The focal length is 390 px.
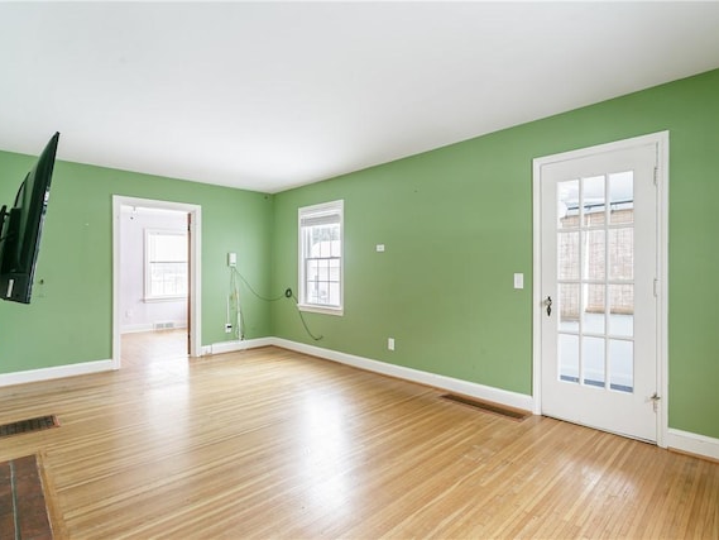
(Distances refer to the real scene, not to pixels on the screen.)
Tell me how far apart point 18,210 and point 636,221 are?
385 cm

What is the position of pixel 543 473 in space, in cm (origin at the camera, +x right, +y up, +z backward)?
(115, -126, -237)

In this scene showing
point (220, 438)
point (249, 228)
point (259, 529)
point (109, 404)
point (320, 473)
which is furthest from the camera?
point (249, 228)

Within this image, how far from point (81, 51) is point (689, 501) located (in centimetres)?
430

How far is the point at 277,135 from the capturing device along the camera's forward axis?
3.77 meters

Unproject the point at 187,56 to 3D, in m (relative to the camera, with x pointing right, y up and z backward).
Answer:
(-1.04, 1.30, -2.40)

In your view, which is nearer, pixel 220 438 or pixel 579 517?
pixel 579 517

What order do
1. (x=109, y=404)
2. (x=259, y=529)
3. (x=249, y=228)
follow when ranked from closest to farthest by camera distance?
(x=259, y=529) → (x=109, y=404) → (x=249, y=228)

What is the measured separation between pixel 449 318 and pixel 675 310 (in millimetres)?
1891

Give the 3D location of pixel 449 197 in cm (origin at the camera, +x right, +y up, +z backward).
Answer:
(94, 75, -403)

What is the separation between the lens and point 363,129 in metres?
3.59

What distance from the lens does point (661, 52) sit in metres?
2.30

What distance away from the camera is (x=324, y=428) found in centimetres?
310

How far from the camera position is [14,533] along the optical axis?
1923 mm

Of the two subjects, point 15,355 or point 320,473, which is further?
point 15,355

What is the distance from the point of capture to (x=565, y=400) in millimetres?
3160

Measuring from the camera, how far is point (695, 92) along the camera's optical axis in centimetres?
256

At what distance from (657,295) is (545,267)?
0.81 metres

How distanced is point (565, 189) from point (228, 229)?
4.69 m

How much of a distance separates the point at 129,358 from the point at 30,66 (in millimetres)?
4200

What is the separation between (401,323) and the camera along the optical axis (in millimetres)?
4537

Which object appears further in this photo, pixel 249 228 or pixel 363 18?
pixel 249 228

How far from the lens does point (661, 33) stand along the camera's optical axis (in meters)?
2.12
